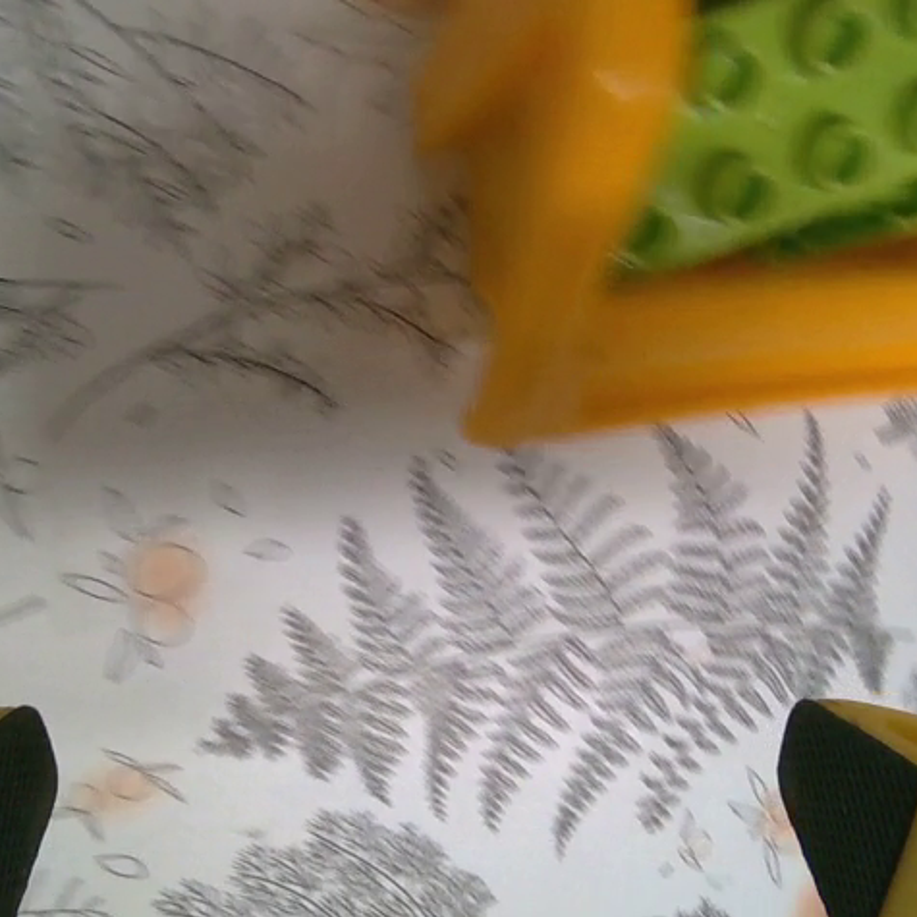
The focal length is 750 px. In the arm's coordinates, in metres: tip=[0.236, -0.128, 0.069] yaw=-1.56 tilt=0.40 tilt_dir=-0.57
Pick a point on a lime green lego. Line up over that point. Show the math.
Lime green lego: at (829, 130)
Going straight down, the gripper lands at: (345, 604)
Offset right in the picture ≈ 0.065 m
Offset up in the picture ≈ 0.079 m
Picture right, in the arm's axes = (cos(yaw), sin(yaw)) = (cos(-1.56), sin(-1.56)) = (0.011, -1.000)
Picture up, in the arm's axes = (-sin(yaw), cos(yaw)) = (1.000, 0.011)
Move = offset right * picture right + offset up * picture up = 0.065 * (0.011, -1.000) + 0.079 * (1.000, 0.011) = (0.080, -0.064) m
Target = tip + move = (0.236, -0.128) + (0.080, -0.064) = (0.316, -0.192) m
Distance to move = sqrt(0.080^2 + (-0.064)^2) = 0.102 m
Lined up to begin with (within 0.02 m)? 0.102 >= 0.02, so no
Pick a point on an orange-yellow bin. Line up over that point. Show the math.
Orange-yellow bin: at (555, 95)
Going straight down, the gripper lands at: (345, 604)
Offset right in the picture ≈ 0.012 m
Offset up in the picture ≈ 0.073 m
Picture right, in the arm's axes = (cos(yaw), sin(yaw)) = (cos(-1.56), sin(-1.56)) = (0.011, -1.000)
Picture up, in the arm's axes = (-sin(yaw), cos(yaw)) = (1.000, 0.011)
Move = offset right * picture right + offset up * picture up = 0.012 * (0.011, -1.000) + 0.073 * (1.000, 0.011) = (0.073, -0.011) m
Target = tip + move = (0.236, -0.128) + (0.073, -0.011) = (0.309, -0.139) m
Distance to move = sqrt(0.073^2 + (-0.011)^2) = 0.074 m
Lined up to begin with (within 0.02 m)? 0.074 >= 0.02, so no
